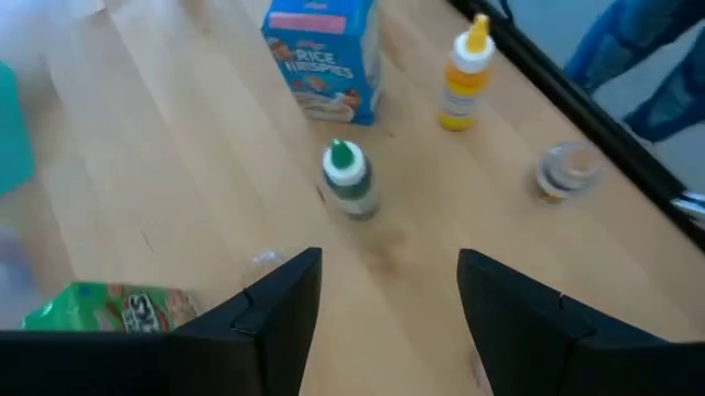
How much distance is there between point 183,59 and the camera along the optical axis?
1.319 ft

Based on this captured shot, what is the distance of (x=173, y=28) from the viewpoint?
419 mm

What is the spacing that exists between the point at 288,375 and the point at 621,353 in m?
0.06

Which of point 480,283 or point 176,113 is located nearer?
point 480,283

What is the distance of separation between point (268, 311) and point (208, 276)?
0.29 metres

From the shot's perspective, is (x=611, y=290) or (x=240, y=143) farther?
(x=240, y=143)

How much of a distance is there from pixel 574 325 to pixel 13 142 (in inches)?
19.86

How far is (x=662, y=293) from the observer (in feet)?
0.91

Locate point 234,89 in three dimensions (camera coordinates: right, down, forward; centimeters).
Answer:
(-13.1, -12.0, 38.2)

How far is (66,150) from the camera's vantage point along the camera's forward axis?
0.38m

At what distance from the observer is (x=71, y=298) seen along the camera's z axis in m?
0.20

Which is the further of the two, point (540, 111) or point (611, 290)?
point (540, 111)

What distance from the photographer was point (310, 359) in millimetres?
292

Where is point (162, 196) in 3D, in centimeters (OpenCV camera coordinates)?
(-19.2, -0.5, 35.2)

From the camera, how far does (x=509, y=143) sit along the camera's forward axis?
12.98 inches

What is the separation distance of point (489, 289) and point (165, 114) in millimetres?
397

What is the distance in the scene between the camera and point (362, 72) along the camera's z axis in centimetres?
26.9

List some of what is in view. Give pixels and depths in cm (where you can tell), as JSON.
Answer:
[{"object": "yellow-capped bottle", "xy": [463, 57], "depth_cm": 25.3}, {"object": "small green-capped bottle", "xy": [350, 182], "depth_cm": 23.7}, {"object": "clear round jar", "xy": [570, 168]}]
